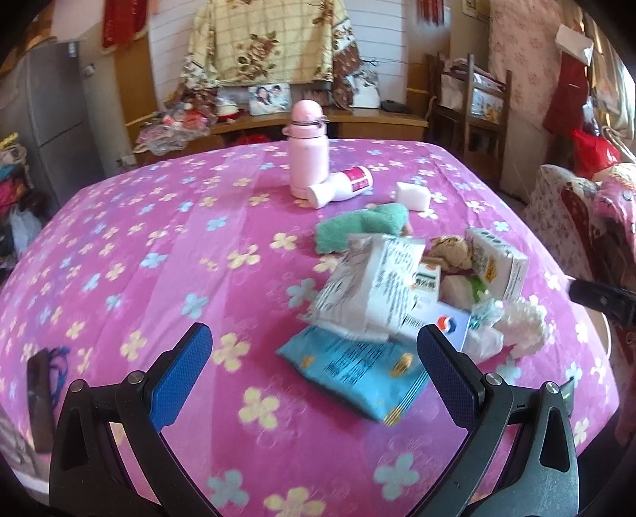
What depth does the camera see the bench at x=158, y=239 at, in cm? 35.7
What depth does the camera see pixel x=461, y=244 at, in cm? 25.4
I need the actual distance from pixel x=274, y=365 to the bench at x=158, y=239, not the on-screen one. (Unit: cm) 30.4
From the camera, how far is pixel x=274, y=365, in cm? 21.0
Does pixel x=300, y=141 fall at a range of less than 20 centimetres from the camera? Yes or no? no
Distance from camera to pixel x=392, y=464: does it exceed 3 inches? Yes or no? yes
